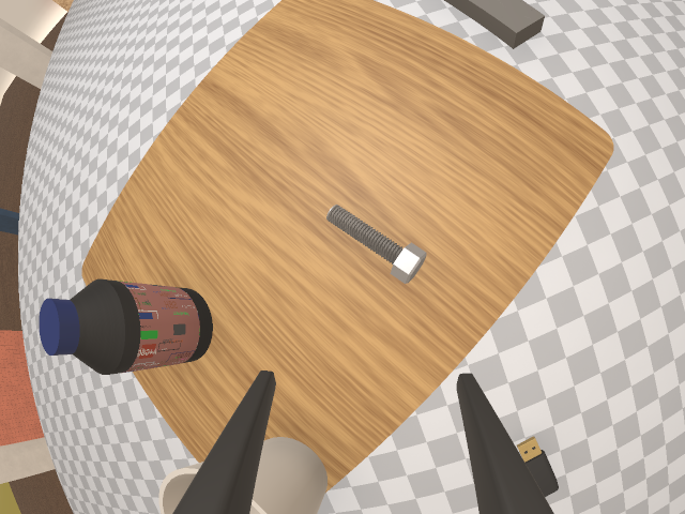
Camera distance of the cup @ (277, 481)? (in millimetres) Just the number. 146
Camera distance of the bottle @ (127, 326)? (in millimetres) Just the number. 161
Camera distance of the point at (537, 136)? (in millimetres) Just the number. 188
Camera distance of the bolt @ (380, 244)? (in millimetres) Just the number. 195
